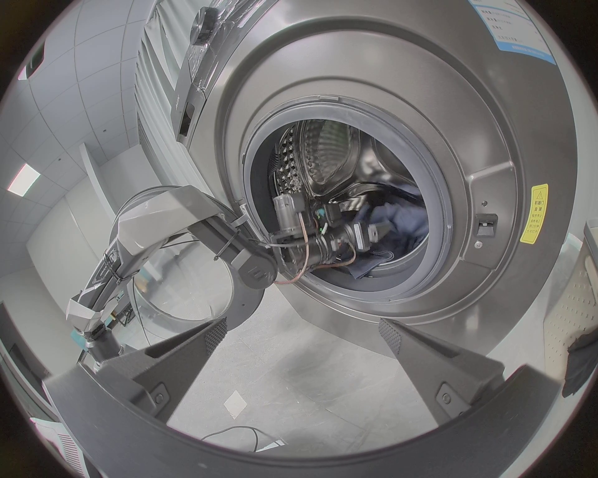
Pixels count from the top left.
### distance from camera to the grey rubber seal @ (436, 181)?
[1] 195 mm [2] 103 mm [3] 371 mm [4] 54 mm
2

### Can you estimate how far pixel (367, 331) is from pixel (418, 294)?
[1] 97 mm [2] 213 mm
2

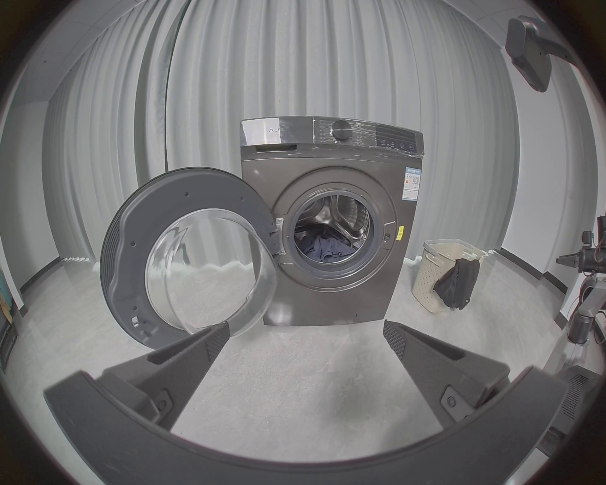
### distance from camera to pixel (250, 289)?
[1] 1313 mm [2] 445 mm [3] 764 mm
2

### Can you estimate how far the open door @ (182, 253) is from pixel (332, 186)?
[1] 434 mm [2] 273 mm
1

